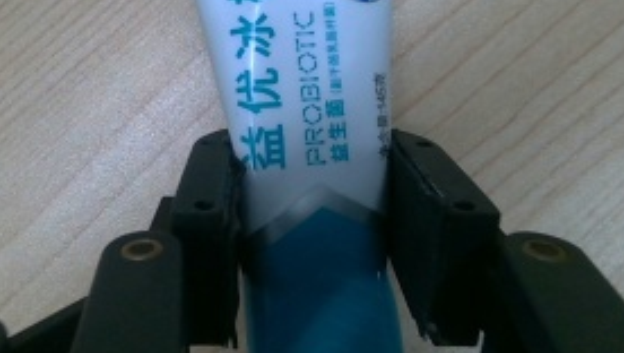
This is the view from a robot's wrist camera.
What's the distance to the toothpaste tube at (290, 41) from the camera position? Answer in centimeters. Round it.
8 cm
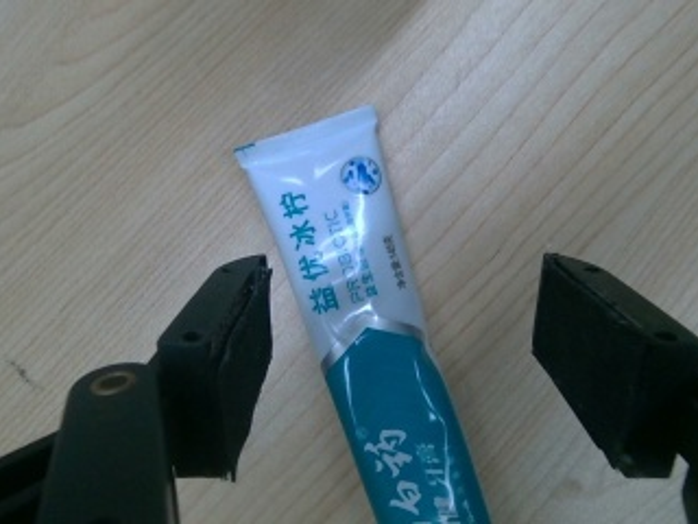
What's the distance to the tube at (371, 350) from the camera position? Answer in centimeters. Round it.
14 cm
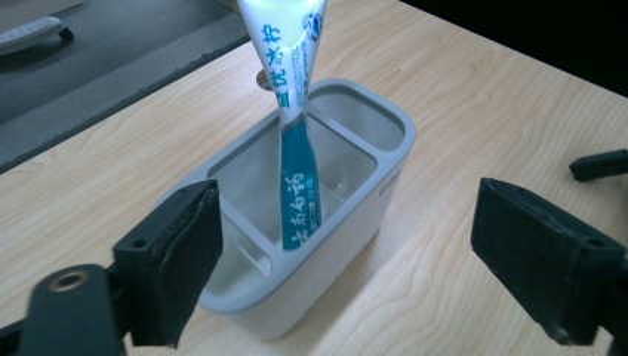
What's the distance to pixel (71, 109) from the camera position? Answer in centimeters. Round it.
120 cm
